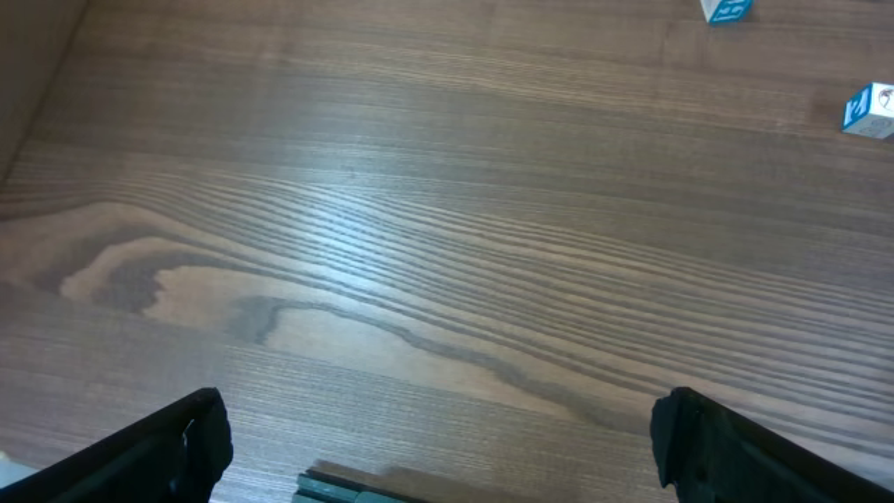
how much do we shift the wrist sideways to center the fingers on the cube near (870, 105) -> right by 12.9 in
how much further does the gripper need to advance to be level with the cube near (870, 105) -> about 11.6 in
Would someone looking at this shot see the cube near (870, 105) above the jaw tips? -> yes
